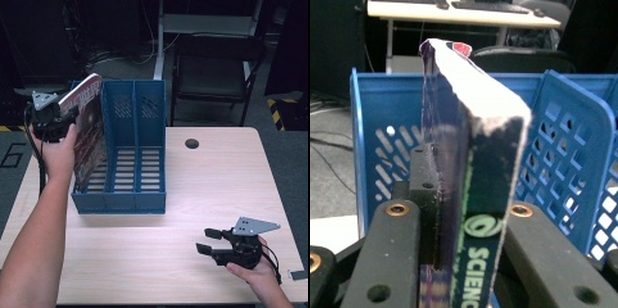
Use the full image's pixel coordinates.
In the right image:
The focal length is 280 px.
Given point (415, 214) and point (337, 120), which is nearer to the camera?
point (415, 214)

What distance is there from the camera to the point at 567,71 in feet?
3.070

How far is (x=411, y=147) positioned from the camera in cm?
24.8

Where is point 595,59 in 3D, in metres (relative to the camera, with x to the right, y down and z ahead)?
(0.587, -0.429, 1.365)

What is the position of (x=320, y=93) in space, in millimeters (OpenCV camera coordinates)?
(-949, -407, 1728)

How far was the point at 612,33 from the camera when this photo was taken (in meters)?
1.305

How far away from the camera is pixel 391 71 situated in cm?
165.0

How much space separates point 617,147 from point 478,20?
1313 mm

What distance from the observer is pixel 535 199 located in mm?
281

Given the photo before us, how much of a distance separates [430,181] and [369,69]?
6.594 ft

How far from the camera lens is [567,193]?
0.242m

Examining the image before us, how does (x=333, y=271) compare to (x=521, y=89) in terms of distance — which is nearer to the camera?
(x=333, y=271)

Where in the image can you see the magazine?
[482, 212]

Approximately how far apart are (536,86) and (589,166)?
84 mm

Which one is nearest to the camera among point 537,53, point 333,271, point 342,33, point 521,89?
point 333,271

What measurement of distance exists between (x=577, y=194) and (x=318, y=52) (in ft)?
5.797

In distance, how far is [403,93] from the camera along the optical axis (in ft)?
0.713

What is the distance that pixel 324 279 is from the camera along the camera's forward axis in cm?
5.2
